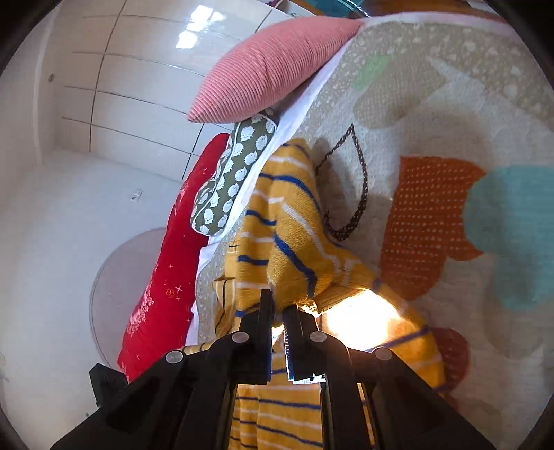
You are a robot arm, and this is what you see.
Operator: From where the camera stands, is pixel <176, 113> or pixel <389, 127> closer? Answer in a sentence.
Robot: In the comparison between pixel <176, 113> and pixel <389, 127>, the closer to the camera is pixel <389, 127>.
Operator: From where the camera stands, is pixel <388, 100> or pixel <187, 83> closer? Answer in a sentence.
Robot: In the comparison between pixel <388, 100> and pixel <187, 83>, the closer to the camera is pixel <388, 100>.
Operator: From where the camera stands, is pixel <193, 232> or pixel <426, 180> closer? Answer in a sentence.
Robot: In the comparison between pixel <193, 232> and pixel <426, 180>, the closer to the camera is pixel <426, 180>.
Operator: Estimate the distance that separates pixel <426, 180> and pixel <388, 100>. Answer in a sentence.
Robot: The actual distance between pixel <426, 180> and pixel <388, 100> is close to 4.3 inches.
